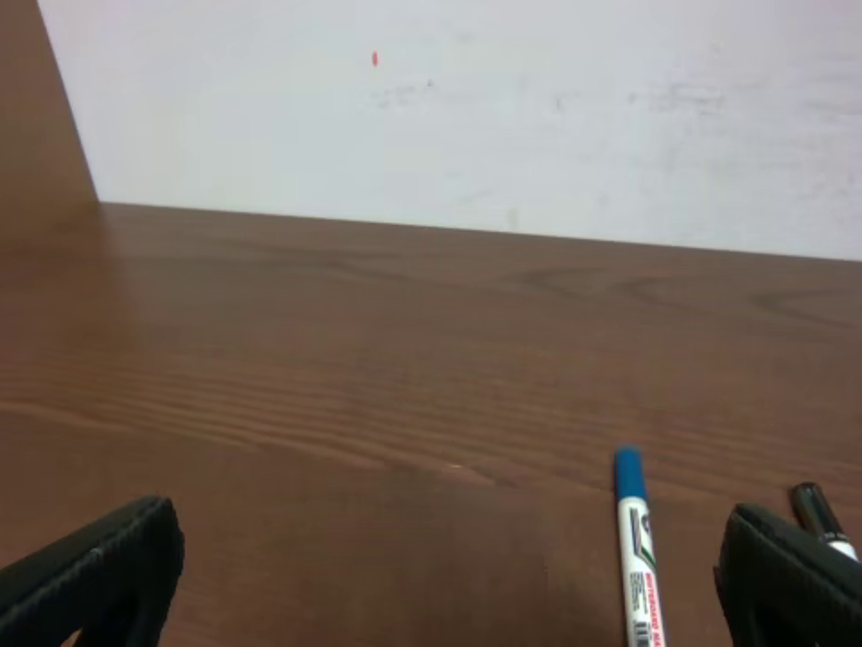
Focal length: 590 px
To aim the arm at the blue marker at (640, 565), jog it 0.088 m right and 0.141 m down.
Seen from the wrist camera, the black marker at (810, 505) is offset from the fingertips by 0.188 m right.
For the fingertips to be even with the blue marker at (640, 565), the arm must advance 0.117 m.
